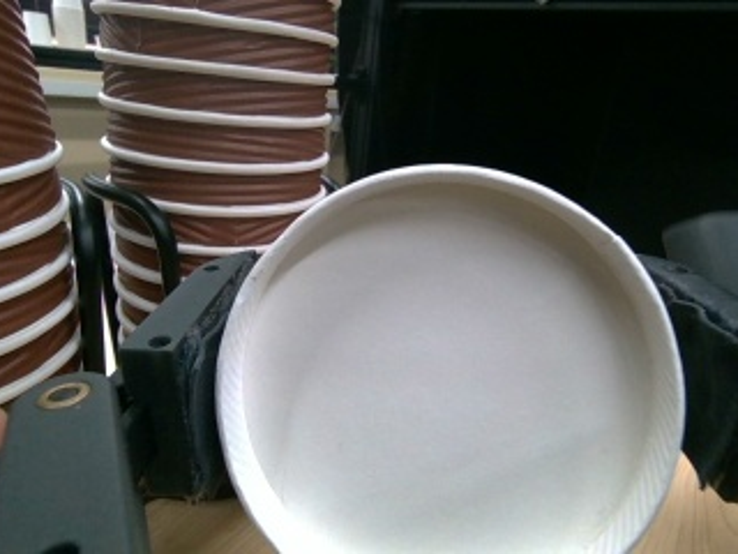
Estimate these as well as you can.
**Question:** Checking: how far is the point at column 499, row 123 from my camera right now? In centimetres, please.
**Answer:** About 128.7cm.

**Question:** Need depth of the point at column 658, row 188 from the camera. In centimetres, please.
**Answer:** That's 102.7cm.

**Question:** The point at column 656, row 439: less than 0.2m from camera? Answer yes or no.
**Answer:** Yes.

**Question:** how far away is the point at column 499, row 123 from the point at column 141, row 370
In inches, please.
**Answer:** approx 52.6in

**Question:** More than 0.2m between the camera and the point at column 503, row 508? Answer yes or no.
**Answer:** No.

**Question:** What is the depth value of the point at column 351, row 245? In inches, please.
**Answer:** I'd say 3.4in.

